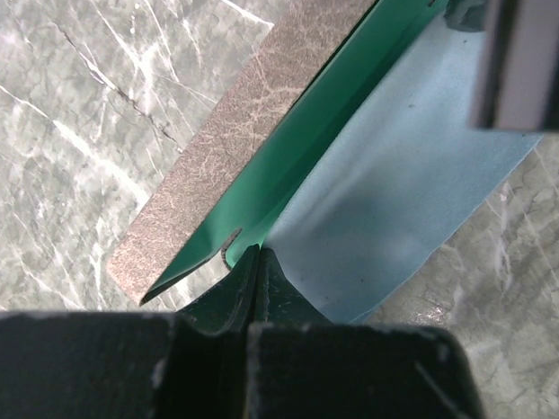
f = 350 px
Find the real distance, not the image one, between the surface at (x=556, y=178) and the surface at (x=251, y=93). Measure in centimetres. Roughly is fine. 13 cm
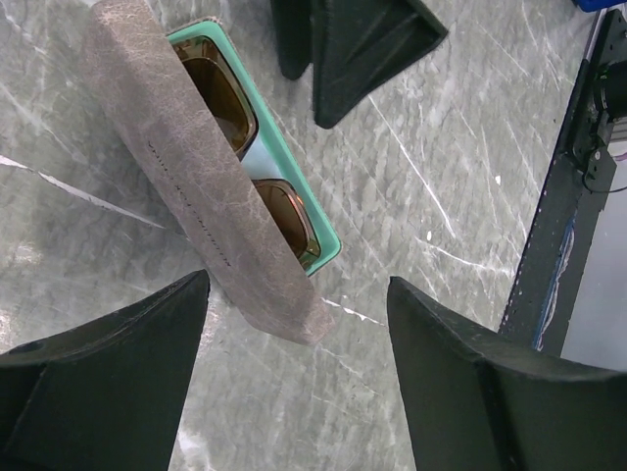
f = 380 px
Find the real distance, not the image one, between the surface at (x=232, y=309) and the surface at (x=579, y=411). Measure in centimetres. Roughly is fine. 21 cm
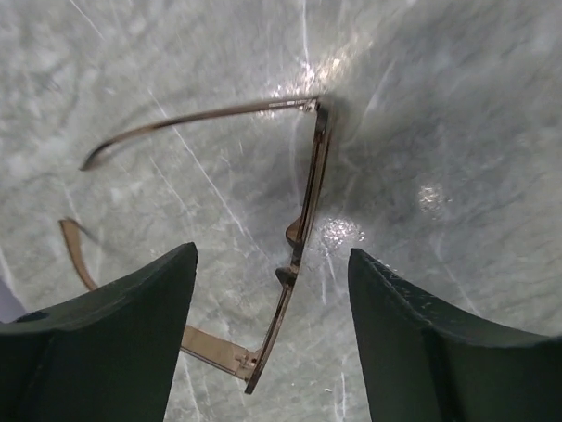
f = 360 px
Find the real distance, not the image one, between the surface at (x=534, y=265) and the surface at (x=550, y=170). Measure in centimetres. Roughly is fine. 5 cm
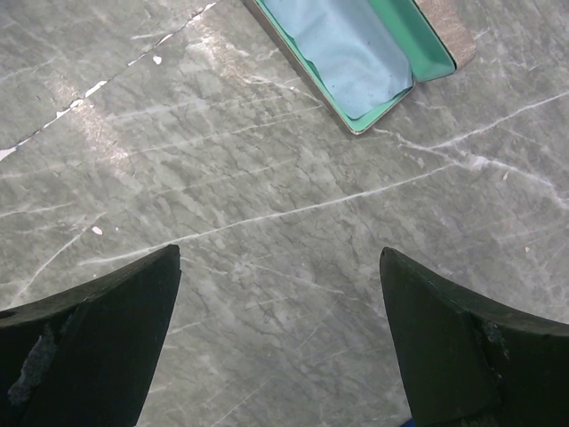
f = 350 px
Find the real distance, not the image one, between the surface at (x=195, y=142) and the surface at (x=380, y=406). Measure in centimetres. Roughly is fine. 30 cm
